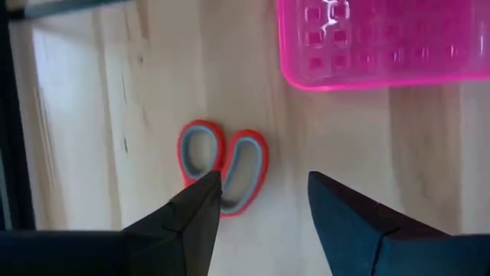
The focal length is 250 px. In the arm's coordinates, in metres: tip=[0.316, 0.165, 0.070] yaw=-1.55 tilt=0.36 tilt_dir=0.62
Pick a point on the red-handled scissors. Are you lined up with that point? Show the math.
Red-handled scissors: pixel (223, 164)
Going straight down, the gripper lands at: (282, 159)
Gap right in the image ≈ -0.047 m
Gap up in the image ≈ -0.004 m
Image right, in the arm's axes = (cos(yaw), sin(yaw)) = (cos(-1.55), sin(-1.55)) = (0.021, -1.000)
Image up, in the arm's axes = (-sin(yaw), cos(yaw)) = (1.000, 0.021)
Move = gap right × image right + gap up × image up = -0.047 × (0.021, -1.000) + (-0.004) × (1.000, 0.021) = (-0.005, 0.047) m
Target = tip + move = (0.316, 0.165) + (-0.005, 0.047) = (0.311, 0.212) m
Length of the move = √((-0.005)² + 0.047²) = 0.047 m
Lined up (within 0.02 m)? 0.047 ≥ 0.02, so no
